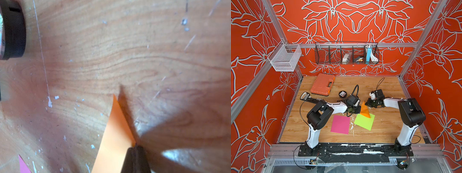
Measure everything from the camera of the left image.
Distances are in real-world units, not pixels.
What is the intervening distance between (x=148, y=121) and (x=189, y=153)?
2.8 cm

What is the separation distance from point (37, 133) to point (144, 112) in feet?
0.667

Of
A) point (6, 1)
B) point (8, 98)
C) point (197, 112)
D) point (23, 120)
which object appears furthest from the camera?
point (8, 98)

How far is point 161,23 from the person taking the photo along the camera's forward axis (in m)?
0.075

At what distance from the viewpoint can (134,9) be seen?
0.086m

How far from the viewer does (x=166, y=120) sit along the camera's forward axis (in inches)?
3.30

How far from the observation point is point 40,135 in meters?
0.230

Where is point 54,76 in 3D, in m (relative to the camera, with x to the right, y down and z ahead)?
(-0.066, -0.012, 0.172)

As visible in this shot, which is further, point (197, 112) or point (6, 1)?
point (6, 1)

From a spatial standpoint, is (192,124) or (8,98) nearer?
(192,124)

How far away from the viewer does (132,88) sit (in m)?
0.097

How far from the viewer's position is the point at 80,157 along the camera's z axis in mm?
161

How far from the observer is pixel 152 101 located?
88mm

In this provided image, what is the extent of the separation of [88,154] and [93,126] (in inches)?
1.19

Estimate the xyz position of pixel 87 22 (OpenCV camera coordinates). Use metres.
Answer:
(-0.022, -0.049, 0.118)

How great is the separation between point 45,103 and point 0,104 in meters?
0.256

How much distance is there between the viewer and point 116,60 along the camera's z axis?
0.338ft

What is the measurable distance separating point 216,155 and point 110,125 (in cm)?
7.2

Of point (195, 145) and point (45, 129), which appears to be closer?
point (195, 145)

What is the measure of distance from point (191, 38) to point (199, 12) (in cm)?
1.2

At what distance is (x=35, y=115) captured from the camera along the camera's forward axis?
0.232 meters

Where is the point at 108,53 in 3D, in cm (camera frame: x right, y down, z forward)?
(-0.4, -2.3, 10.7)

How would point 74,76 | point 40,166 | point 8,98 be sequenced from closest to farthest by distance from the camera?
point 74,76
point 40,166
point 8,98
